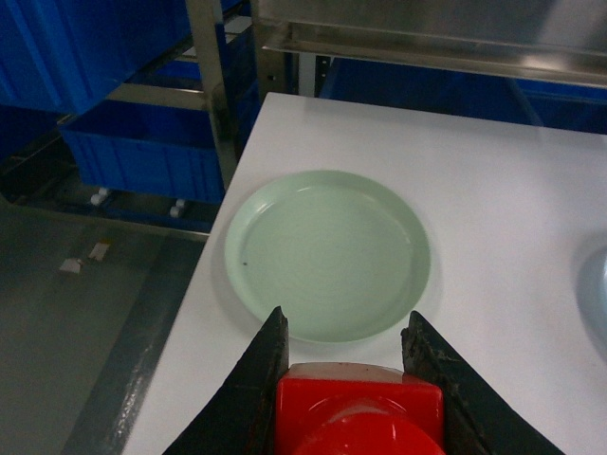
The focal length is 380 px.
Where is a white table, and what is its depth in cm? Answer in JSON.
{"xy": [494, 209], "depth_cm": 39.1}
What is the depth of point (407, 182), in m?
0.41
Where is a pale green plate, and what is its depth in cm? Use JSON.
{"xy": [327, 255], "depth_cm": 34.6}
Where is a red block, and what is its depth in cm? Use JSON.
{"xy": [359, 418], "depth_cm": 6.4}
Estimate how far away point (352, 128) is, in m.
0.46
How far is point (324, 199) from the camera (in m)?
0.38
